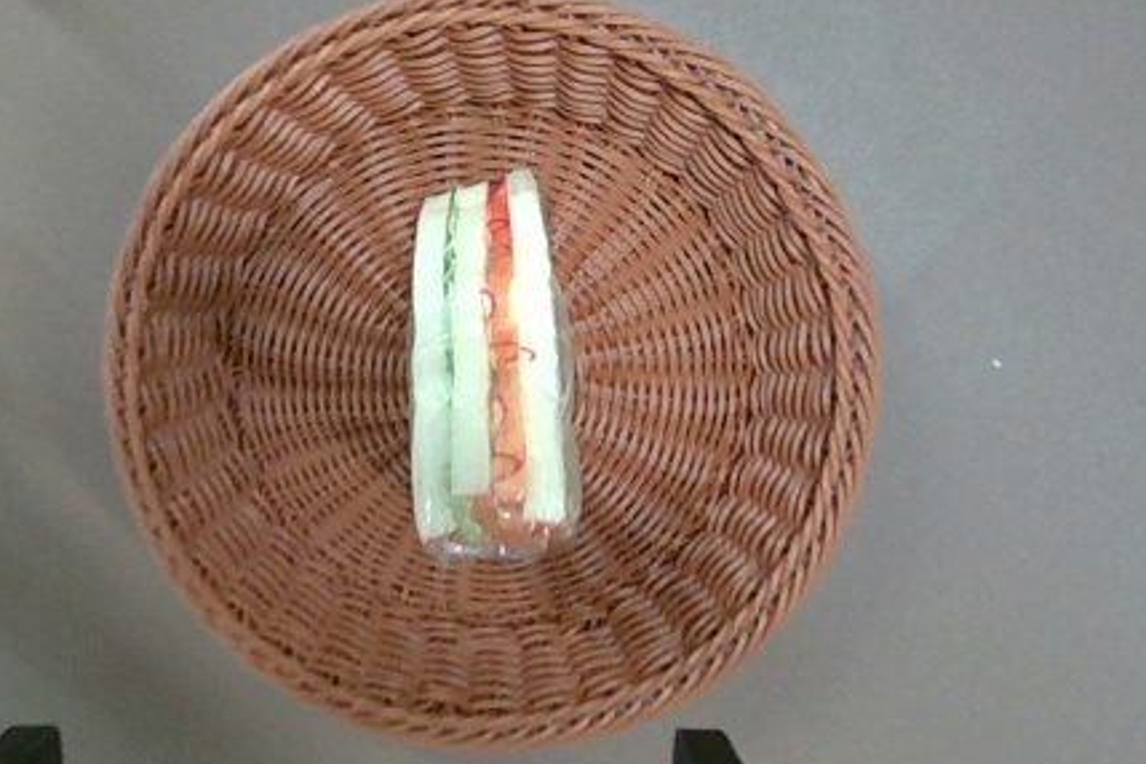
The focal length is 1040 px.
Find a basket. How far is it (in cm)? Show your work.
Pixel: (709, 265)
Edge pixels: (108, 367), (874, 367)
Size in pixels = 874 − 108 = 766 px
Physical size ≈ 28.9 cm
Depth = focal length × physical size / size in pixels = 1040 × 28.9 / 766 = 39.2 cm
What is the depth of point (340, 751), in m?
0.48
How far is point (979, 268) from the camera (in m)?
0.42
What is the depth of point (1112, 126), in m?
0.40
